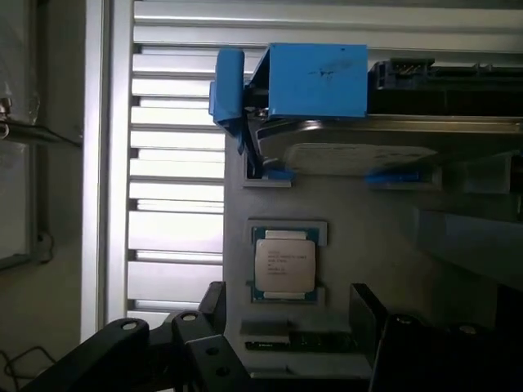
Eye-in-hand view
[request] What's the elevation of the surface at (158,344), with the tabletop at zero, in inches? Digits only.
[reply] 6.0
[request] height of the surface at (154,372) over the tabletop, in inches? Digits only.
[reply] 6.0
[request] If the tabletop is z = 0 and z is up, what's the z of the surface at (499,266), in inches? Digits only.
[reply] 3.4
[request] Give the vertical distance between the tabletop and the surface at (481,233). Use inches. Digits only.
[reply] 2.8
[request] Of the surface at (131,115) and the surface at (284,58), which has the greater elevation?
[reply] surface at (284,58)
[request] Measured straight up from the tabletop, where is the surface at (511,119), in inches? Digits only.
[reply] 5.8
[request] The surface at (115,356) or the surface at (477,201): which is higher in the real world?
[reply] surface at (115,356)
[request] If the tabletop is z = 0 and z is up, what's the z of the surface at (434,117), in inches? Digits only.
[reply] 5.9
